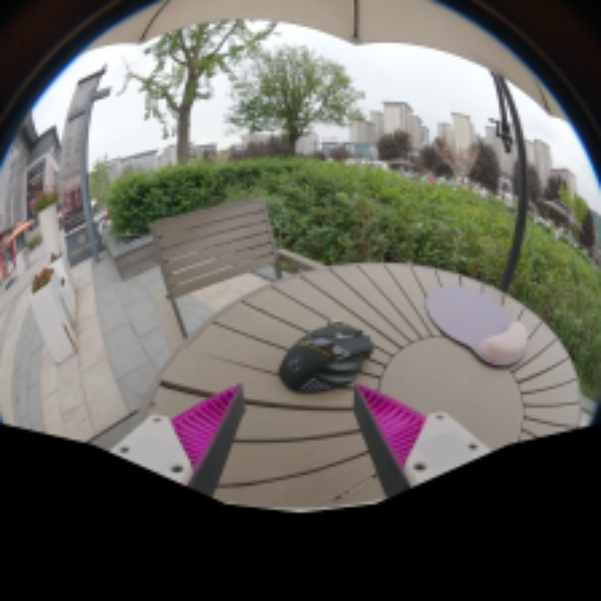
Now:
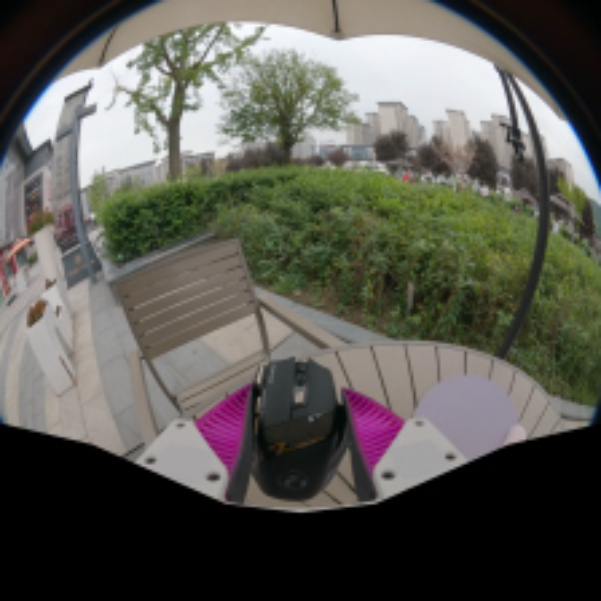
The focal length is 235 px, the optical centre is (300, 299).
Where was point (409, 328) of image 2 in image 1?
hidden
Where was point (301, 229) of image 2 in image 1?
[307, 213]
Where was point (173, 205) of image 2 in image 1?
[182, 186]
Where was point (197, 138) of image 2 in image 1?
[203, 127]
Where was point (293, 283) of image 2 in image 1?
hidden
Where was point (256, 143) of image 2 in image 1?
[259, 136]
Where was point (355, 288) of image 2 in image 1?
hidden
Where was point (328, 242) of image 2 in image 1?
[333, 223]
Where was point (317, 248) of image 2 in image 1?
[322, 228]
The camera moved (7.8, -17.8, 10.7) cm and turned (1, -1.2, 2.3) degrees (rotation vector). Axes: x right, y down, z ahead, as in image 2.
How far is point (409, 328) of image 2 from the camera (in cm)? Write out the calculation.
In image 1: hidden, so can't triangulate
Depth by eye ≈ 150.5 cm
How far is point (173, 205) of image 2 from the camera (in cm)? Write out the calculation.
In image 1: (182, 186)
Lens distortion: too large to triangulate
Depth by eye ≈ 255.6 cm
